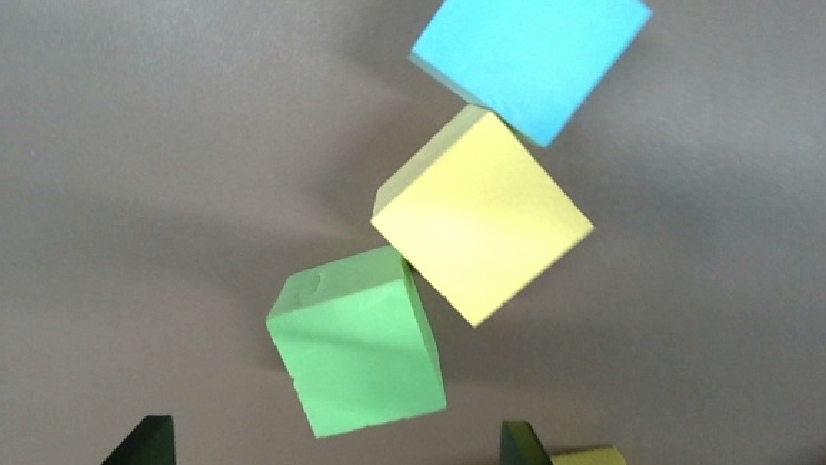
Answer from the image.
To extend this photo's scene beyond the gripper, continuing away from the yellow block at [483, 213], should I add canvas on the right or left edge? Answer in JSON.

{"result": "left"}

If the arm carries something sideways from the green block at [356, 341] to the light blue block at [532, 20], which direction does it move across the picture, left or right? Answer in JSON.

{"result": "right"}

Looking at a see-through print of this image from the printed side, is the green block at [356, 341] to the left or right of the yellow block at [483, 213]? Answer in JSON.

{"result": "left"}

